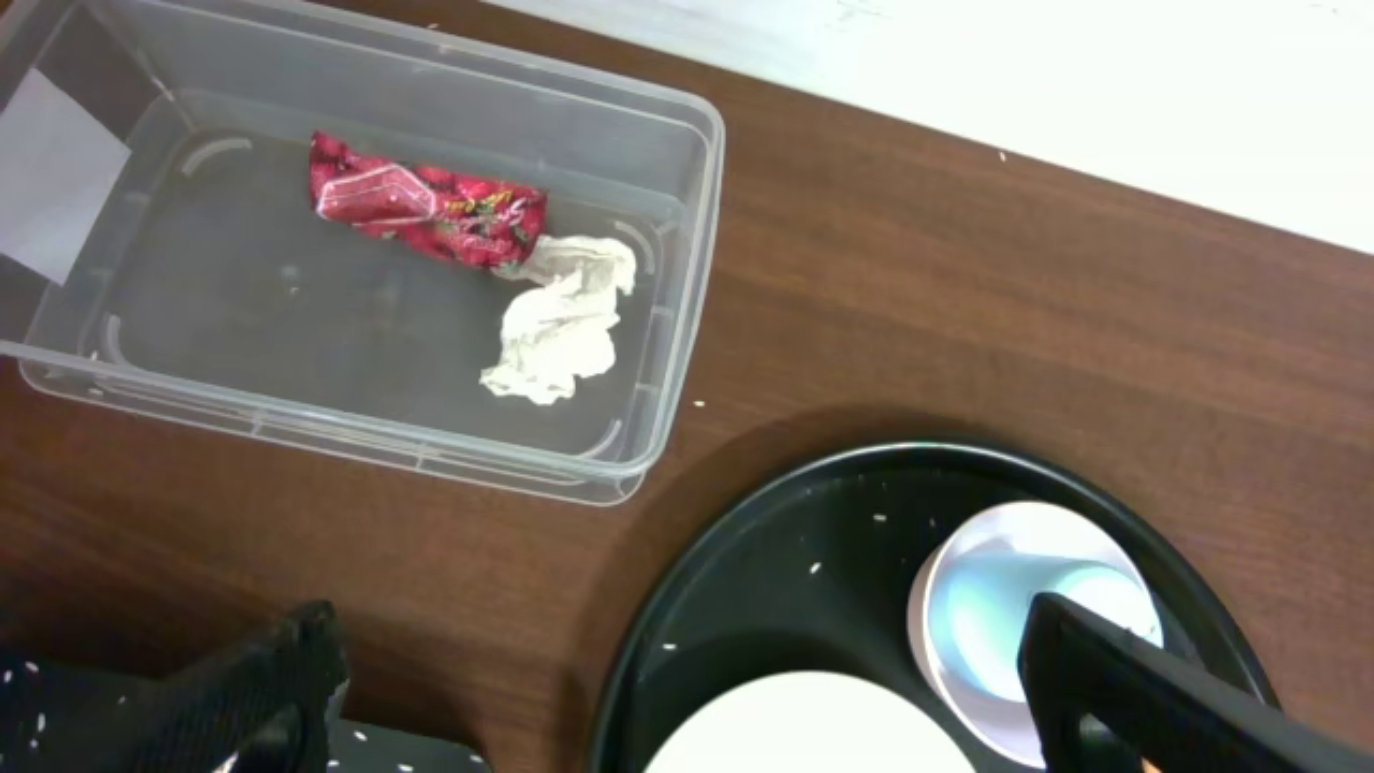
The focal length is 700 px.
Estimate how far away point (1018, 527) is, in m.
0.341
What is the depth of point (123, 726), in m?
0.062
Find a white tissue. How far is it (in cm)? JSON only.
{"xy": [561, 318], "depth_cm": 36.7}
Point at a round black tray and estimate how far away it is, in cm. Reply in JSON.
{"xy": [780, 598], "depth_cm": 36.6}
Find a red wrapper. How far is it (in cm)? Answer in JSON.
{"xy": [469, 217], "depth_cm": 38.6}
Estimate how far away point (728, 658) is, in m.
0.354
